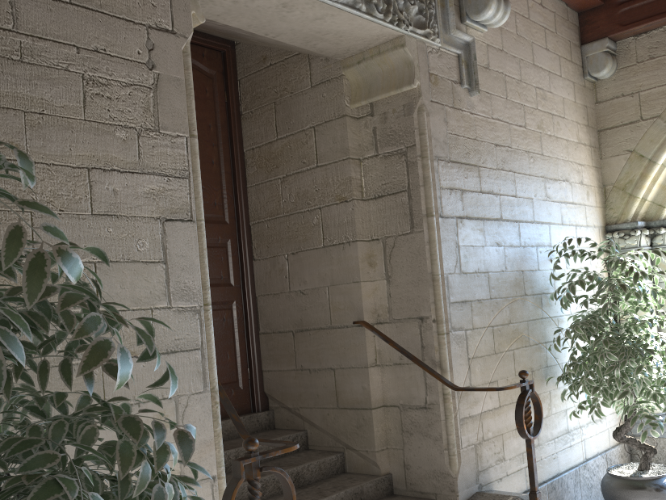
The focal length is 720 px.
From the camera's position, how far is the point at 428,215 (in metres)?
3.30

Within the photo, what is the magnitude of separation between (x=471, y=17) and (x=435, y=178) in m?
0.91

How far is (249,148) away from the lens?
13.2ft

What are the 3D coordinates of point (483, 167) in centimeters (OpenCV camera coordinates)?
(77, -42, 367)

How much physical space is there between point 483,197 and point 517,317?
26.3 inches

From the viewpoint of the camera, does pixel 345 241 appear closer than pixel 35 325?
No

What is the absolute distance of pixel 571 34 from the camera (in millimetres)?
4691

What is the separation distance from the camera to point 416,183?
334 cm

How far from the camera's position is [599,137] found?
15.8ft

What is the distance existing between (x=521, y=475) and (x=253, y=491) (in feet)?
6.84

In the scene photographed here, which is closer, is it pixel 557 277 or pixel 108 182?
pixel 108 182

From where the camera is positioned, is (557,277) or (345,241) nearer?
(345,241)

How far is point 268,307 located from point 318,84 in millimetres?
1204

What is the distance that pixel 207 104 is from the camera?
3.94 meters

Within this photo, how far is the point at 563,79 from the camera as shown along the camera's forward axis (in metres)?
4.51

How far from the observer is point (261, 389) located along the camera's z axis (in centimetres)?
391

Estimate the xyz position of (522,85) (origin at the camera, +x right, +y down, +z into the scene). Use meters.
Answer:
(1.08, -0.93, 4.09)

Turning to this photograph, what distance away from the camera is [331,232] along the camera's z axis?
359 centimetres

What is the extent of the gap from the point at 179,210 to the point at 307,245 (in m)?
1.48

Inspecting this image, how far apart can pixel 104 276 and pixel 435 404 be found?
176cm

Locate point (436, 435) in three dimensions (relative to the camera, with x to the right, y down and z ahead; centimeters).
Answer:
(48, 86, 325)

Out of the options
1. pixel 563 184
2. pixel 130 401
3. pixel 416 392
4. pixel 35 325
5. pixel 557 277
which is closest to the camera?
pixel 35 325

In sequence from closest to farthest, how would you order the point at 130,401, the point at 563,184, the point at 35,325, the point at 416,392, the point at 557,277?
1. the point at 35,325
2. the point at 130,401
3. the point at 416,392
4. the point at 557,277
5. the point at 563,184
